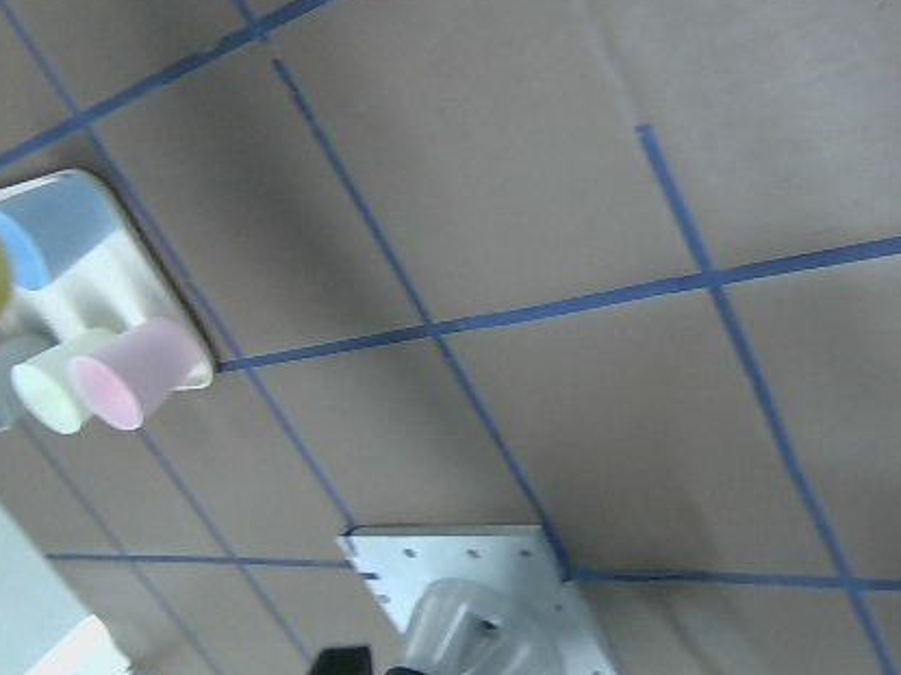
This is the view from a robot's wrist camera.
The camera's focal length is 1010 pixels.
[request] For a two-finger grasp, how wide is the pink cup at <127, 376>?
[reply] 6.8 centimetres.
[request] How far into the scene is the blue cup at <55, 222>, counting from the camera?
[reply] 79.7 centimetres.
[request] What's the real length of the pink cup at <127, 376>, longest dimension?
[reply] 10.3 centimetres.
